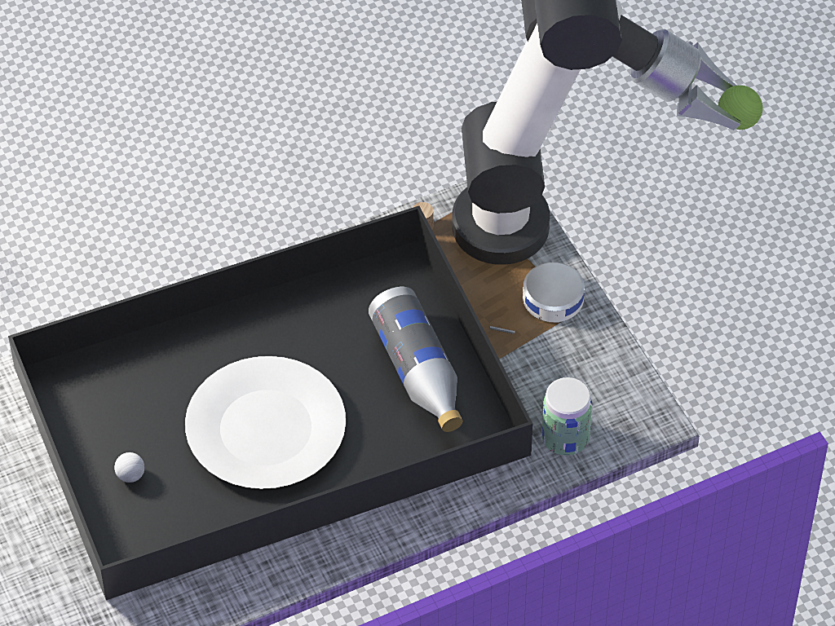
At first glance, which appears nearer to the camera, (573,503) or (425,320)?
(425,320)

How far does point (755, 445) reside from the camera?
4.92 m

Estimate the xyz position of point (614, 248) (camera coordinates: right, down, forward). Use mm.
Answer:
(355, -117, 5178)

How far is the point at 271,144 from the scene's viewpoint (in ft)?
17.48

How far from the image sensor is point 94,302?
16.762 feet

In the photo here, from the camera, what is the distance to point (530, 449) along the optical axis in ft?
12.60

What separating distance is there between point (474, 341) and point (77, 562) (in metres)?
0.62

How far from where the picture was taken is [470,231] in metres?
4.04

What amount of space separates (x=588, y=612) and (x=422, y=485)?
36.5cm

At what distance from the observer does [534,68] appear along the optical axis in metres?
3.78

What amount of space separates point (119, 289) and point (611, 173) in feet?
3.04

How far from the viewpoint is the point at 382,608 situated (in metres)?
4.73

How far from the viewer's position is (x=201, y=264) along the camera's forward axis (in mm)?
5160

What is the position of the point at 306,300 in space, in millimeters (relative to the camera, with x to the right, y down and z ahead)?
(-155, -18, 4006)

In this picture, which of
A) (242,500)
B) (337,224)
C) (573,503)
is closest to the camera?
(242,500)

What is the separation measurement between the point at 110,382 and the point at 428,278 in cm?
47.0

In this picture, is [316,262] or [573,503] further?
[573,503]

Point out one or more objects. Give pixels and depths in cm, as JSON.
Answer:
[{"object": "jar", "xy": [567, 416], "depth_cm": 377.8}, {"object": "can", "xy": [554, 292], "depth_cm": 397.3}]
